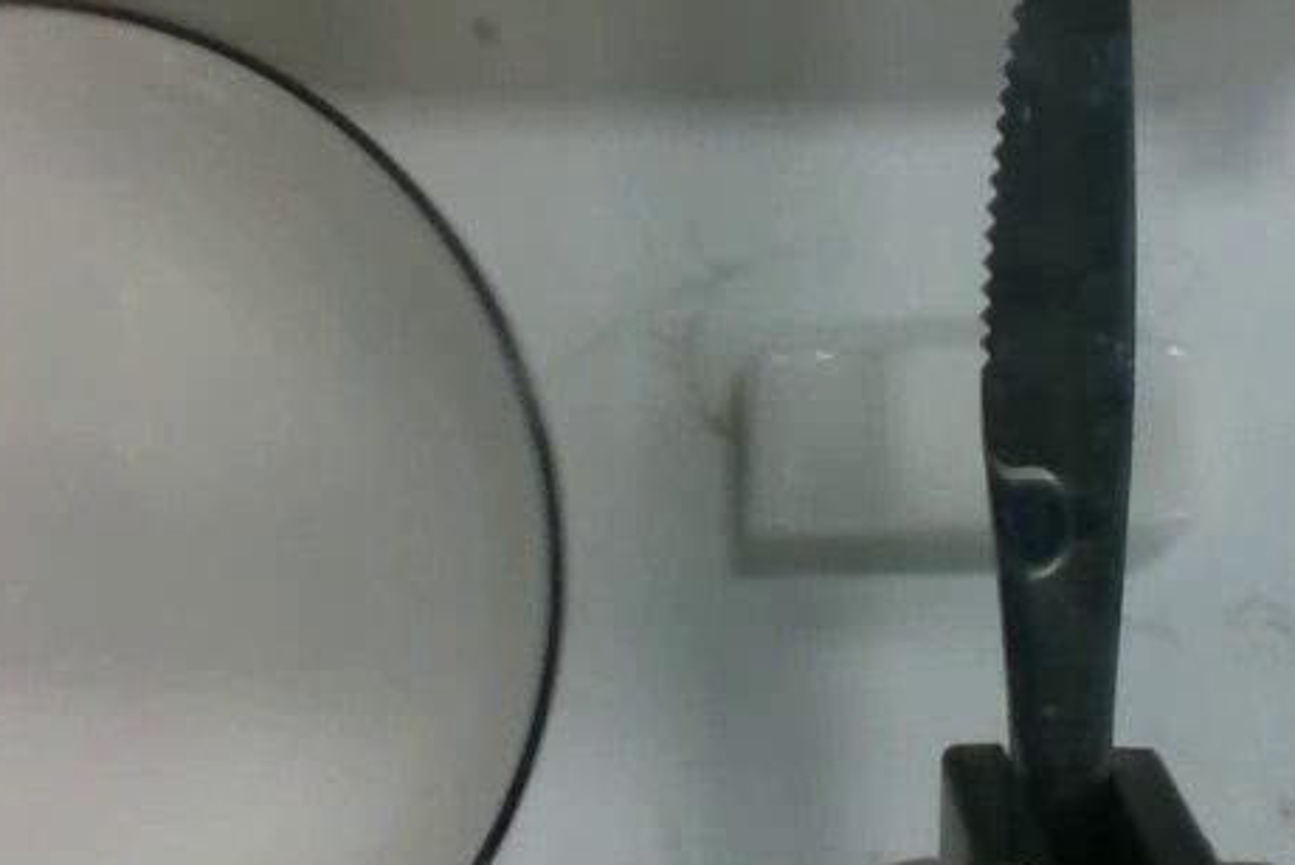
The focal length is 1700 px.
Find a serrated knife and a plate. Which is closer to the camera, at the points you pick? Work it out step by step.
Serrated knife: pixel (1068, 398), depth: about 16.7 cm
Plate: pixel (156, 593), depth: about 27.4 cm
Depths: 16.7 < 27.4
Closer: serrated knife
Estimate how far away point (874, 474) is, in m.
0.27
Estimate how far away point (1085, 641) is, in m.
0.17
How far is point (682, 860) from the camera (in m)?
0.27
